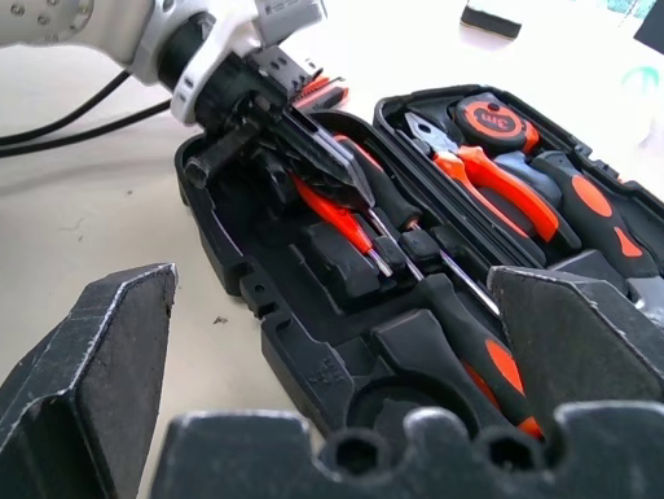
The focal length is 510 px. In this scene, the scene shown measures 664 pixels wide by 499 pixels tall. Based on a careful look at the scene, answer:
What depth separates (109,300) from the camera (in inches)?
2.85

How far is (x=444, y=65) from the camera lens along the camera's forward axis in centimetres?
46.5

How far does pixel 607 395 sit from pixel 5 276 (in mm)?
267

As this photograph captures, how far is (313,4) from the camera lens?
27.0cm

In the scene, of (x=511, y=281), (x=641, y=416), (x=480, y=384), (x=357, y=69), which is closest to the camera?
(x=641, y=416)

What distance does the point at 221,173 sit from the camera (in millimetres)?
296

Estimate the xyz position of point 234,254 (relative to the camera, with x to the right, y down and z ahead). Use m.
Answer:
(-0.048, 0.003, 0.248)

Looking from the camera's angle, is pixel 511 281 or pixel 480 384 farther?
pixel 480 384

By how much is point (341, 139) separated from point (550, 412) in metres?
0.27

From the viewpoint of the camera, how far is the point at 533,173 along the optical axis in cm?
35.2

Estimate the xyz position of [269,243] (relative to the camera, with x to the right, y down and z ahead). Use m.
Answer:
(-0.033, -0.003, 0.273)

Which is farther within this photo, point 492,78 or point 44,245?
point 492,78

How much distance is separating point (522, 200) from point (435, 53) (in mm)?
213

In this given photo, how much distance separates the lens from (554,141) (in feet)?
1.27

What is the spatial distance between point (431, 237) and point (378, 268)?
0.05m

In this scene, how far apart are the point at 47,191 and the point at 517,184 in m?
0.29

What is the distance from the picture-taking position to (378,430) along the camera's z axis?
0.21 m

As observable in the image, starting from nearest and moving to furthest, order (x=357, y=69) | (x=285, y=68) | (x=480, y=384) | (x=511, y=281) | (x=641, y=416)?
(x=641, y=416)
(x=511, y=281)
(x=480, y=384)
(x=285, y=68)
(x=357, y=69)

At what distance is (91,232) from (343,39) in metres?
0.30

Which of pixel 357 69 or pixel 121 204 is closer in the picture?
pixel 121 204

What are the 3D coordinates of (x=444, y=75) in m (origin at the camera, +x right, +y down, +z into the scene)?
(0.097, -0.150, 0.452)

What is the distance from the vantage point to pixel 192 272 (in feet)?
0.87

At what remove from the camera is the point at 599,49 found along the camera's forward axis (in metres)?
0.58
